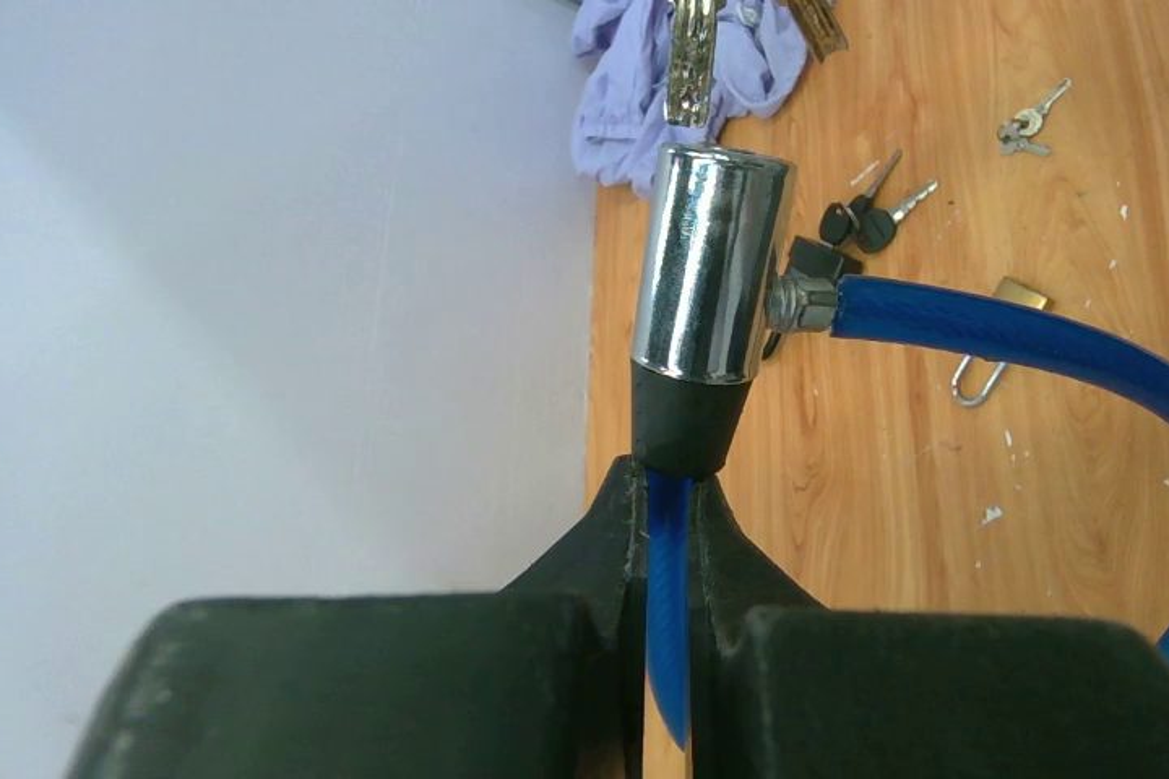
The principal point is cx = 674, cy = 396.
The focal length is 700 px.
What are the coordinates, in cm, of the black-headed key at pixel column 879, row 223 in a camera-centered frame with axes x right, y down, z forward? 13.6, -11.6, 46.6
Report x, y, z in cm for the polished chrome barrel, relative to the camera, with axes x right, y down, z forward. 0.8, -3.4, 11.3
